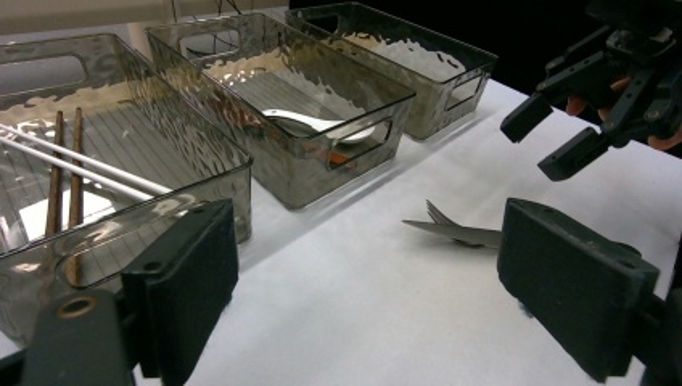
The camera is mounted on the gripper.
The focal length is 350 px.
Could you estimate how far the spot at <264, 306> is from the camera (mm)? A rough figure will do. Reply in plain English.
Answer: It's about 237 mm away.
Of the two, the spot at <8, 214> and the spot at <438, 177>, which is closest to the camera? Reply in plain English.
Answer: The spot at <8, 214> is the nearer one.
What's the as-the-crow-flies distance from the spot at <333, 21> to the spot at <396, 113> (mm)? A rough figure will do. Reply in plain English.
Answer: Roughly 311 mm in a straight line.
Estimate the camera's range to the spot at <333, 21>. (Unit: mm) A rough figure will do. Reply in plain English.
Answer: 559 mm, roughly.
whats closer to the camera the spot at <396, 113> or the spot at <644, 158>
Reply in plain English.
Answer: It looks like the spot at <396, 113> is nearer.
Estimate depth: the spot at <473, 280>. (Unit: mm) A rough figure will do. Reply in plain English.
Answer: Approximately 278 mm.
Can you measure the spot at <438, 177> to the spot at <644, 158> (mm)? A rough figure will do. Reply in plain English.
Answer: My estimate is 326 mm.
